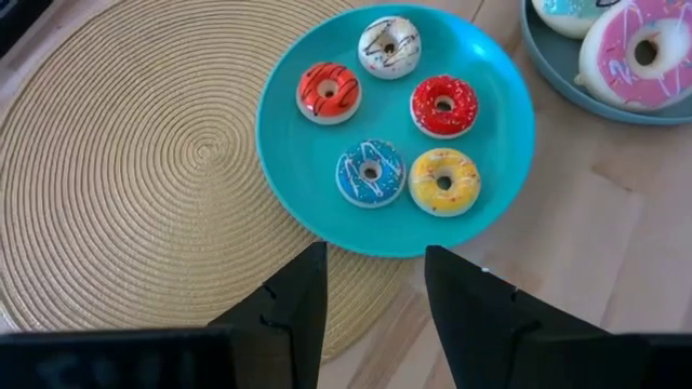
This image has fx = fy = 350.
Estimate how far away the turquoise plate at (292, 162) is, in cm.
25.3
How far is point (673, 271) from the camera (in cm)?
24.4
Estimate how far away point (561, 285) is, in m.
0.24
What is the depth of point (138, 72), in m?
0.30
